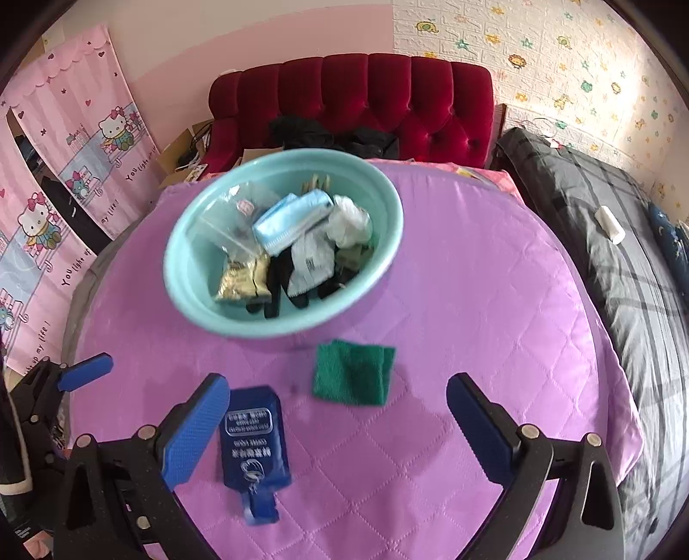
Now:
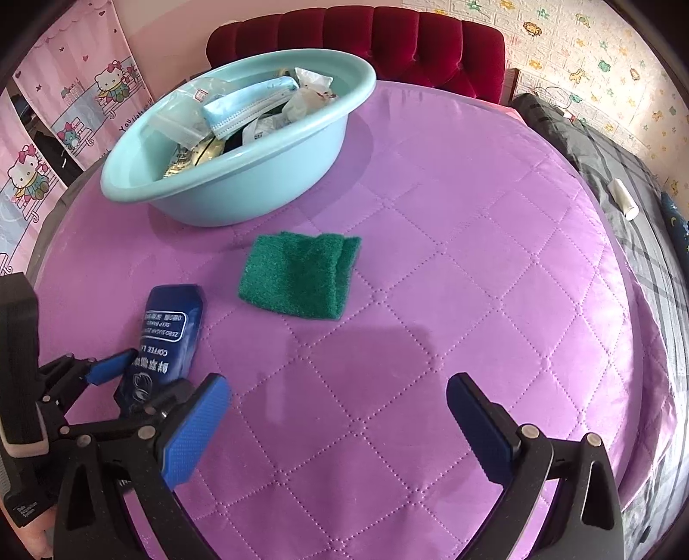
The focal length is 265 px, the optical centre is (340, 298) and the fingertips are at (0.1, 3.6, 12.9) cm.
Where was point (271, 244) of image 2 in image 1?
[331, 355]
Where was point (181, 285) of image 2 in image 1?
[257, 383]
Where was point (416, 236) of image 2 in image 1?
[432, 340]
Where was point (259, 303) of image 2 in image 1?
[329, 398]
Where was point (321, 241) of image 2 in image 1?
[368, 351]
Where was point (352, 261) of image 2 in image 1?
[392, 365]
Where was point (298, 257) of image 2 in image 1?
[352, 364]
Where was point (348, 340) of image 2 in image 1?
[392, 416]
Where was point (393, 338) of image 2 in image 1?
[420, 413]
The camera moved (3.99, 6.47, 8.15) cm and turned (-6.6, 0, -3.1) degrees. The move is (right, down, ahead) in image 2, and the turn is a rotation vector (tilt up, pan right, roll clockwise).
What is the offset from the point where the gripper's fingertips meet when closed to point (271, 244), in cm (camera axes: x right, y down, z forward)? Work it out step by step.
Same point in image 1: (331, 355)
Lens distortion: small
With the camera's turn undone = (331, 355) rotated by (6.6, 0, 3.1) degrees = (329, 323)
Disparity in y = 323 - 244 = 79 px
Pixels from centre = 323 - 298 = 25 px
Depth = (focal length * move down - pixels from centre * move ahead) / disparity = (265 * 6.47 - 25 * 8.15) / 79 = (1714.55 - 203.75) / 79 = 1510.8 / 79 = 19.1 cm
Right of the camera ~ -5.1 cm
Down from the camera ~ -4.0 cm
Offset = (right, down, depth) - fingertips = (-5.1, -4.0, 19.1) - (0.1, 3.6, 12.9) = (-5.2, -7.6, 6.2) cm
If I closed now, would that point be between the fingertips? no
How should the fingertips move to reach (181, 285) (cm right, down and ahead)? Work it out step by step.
Same point in image 1: (257, 383)
Lens distortion: too large to triangulate
Depth ~ 19.2 cm
Right of the camera ~ -13.2 cm
Down from the camera ~ -1.1 cm
Offset = (right, down, depth) - fingertips = (-13.2, -1.1, 19.2) - (0.1, 3.6, 12.9) = (-13.3, -4.7, 6.3) cm
If I closed now, would that point be between the fingertips? no
